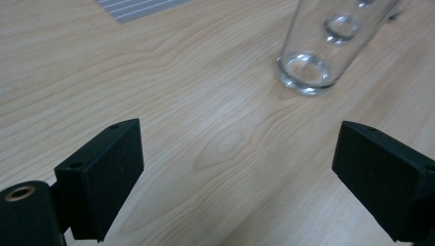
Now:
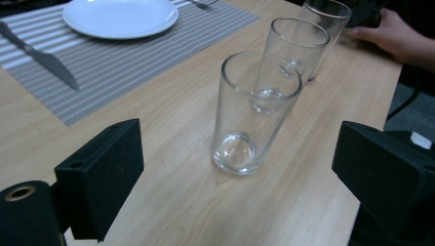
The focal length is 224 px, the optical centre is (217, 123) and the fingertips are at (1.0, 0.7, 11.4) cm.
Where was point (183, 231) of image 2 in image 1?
[241, 135]
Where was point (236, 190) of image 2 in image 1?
[303, 107]
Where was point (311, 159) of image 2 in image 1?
[392, 93]
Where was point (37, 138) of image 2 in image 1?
[90, 29]
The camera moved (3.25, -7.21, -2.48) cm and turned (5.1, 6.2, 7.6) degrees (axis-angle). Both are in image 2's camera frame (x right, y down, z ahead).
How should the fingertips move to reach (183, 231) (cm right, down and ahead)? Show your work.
In image 1: (241, 135)
Lens distortion: small
Corrected for the turn = (241, 135) rotated by (-5.1, -6.2, -7.6) degrees = (220, 153)
Parallax in y = 153 - 231 = -78 px
Pixels from centre = 153 - 123 = 30 px
Depth = (focal length * move down - pixels from centre * move ahead) / parallax = (224 * (-7.21) - 30 * (-2.48)) / (-78) = (-1615.04 - (-74.4)) / (-78) = -1540.64 / (-78) = 19.8 cm
Right of the camera = (x - centre x) * depth / focal length = (183 - 217) * 19.8 / 224 = -3.0 cm
Down from the camera = (y - centre y) * depth / focal length = (231 - 123) * 19.8 / 224 = 9.5 cm
Offset = (right, down, depth) - fingertips = (-3.0, 9.5, 19.8) - (1.0, 0.7, 11.4) = (-4.0, 8.8, 8.4) cm
Between the fingers? no
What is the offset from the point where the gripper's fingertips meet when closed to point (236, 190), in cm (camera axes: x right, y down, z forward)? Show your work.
In image 1: (303, 107)
Lens distortion: small
Corrected for the turn = (303, 107) rotated by (-5.1, -6.2, -7.6) degrees = (275, 118)
Parallax in y = 118 - 190 = -72 px
Pixels from centre = 118 - 123 = -5 px
Depth = (focal length * move down - pixels from centre * move ahead) / parallax = (224 * (-7.21) - (-5) * (-2.48)) / (-72) = (-1615.04 - 12.4) / (-72) = -1627.44 / (-72) = 22.6 cm
Right of the camera = (x - centre x) * depth / focal length = (236 - 217) * 22.6 / 224 = 1.9 cm
Down from the camera = (y - centre y) * depth / focal length = (190 - 123) * 22.6 / 224 = 6.8 cm
Offset = (right, down, depth) - fingertips = (1.9, 6.8, 22.6) - (1.0, 0.7, 11.4) = (0.9, 6.1, 11.2) cm
Between the fingers? no
